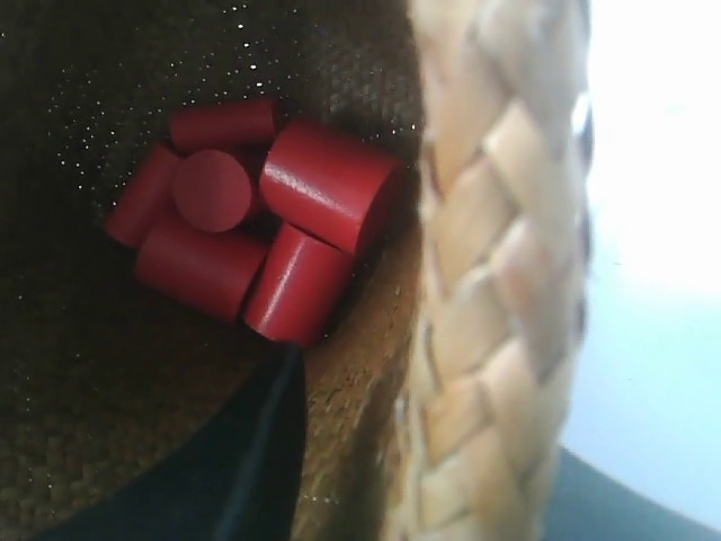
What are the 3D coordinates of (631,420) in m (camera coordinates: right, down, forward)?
(0.135, 0.087, 0.277)

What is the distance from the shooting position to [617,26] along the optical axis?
36.2 cm

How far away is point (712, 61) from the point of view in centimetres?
34.4

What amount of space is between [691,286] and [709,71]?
141mm

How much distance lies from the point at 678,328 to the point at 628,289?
1.20 inches

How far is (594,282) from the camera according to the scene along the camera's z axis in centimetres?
30.5

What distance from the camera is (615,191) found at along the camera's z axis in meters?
0.322

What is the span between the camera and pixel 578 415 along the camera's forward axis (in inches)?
11.08

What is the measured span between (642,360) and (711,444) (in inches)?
1.87

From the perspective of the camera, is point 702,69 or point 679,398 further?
point 702,69

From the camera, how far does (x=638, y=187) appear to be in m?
0.321

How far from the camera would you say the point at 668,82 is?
343mm

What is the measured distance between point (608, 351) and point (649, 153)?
12.2 centimetres

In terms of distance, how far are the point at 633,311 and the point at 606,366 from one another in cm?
3.4

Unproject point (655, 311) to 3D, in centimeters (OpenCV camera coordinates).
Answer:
(15.6, 3.5, 29.5)

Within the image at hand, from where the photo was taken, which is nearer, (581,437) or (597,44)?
(581,437)

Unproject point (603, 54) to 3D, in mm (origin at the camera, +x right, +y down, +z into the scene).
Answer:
(155, -121, 356)

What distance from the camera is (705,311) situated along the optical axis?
29.1cm

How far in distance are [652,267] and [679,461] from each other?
0.322 ft

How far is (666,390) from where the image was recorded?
0.919ft

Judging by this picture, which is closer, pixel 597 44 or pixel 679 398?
pixel 679 398
